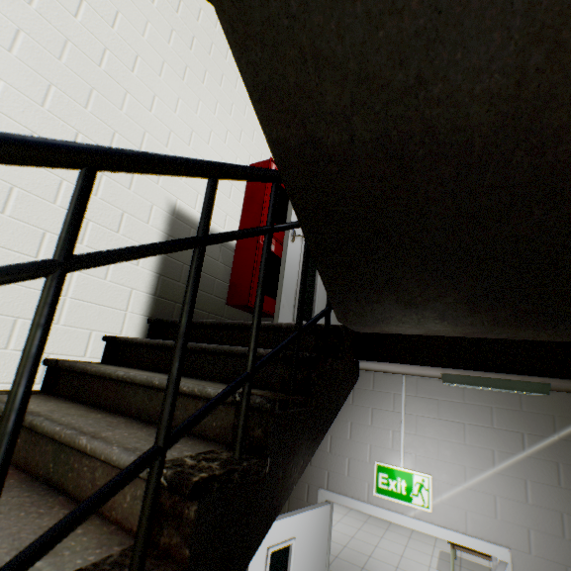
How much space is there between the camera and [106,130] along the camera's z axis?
82.7 inches

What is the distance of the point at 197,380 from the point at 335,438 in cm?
228

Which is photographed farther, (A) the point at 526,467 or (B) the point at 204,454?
(A) the point at 526,467

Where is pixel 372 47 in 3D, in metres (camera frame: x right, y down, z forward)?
(0.21, -0.56, 0.76)

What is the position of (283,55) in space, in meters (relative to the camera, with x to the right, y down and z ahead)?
(-0.01, -0.60, 0.84)

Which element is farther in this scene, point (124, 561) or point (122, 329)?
point (122, 329)

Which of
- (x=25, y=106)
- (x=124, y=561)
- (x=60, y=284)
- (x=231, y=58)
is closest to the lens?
(x=60, y=284)

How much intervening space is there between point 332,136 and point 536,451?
2.93 meters

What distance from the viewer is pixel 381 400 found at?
10.2ft

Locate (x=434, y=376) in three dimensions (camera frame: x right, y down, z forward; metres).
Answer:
(1.21, 0.74, 2.59)

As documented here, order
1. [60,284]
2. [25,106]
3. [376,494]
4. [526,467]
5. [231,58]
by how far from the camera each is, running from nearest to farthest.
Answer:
1. [60,284]
2. [25,106]
3. [526,467]
4. [376,494]
5. [231,58]

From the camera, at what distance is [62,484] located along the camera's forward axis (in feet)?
3.14

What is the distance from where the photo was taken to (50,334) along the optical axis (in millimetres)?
1773

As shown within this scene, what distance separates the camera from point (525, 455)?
2486mm

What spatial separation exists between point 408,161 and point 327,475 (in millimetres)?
3161

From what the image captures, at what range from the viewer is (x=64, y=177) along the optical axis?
1.87 metres

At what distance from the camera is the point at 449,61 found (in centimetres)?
73

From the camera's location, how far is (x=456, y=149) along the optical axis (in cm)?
85

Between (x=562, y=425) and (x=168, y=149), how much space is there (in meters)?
3.74

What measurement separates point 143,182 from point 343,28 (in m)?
1.98

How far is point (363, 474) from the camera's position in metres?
2.98

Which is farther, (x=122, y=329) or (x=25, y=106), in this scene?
(x=122, y=329)

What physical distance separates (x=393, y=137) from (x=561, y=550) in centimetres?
314
